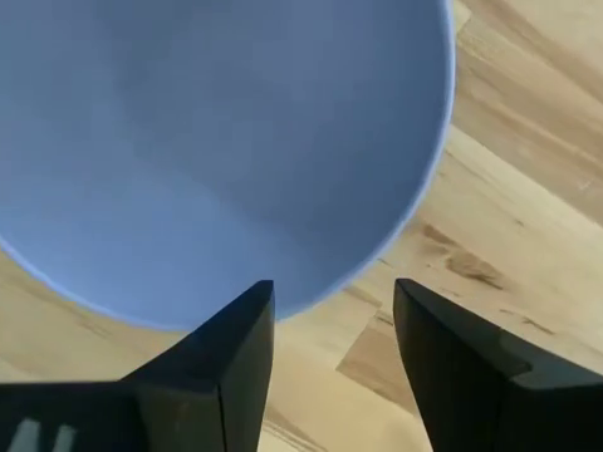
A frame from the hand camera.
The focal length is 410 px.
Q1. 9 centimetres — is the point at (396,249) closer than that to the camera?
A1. nope

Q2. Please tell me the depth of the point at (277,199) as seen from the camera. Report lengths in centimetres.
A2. 17.0 centimetres

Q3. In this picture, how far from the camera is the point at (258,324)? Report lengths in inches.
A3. 3.2 inches

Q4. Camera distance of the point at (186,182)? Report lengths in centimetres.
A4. 17.4 centimetres

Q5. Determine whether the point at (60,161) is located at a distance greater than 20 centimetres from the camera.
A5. nope

